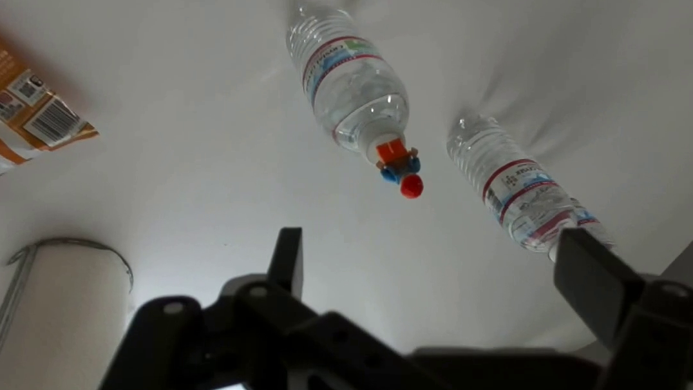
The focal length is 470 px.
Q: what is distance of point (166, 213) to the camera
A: Approx. 51.2 cm.
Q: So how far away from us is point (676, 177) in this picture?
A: Approx. 66.6 cm.
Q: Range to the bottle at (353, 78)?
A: Approx. 31.2 cm.
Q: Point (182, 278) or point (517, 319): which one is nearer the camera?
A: Point (182, 278).
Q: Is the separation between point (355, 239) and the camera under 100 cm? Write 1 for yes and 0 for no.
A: 1
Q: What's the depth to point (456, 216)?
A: Approx. 61.8 cm.
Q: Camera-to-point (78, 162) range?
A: Approx. 45.3 cm.
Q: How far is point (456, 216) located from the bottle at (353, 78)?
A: Approx. 35.1 cm.
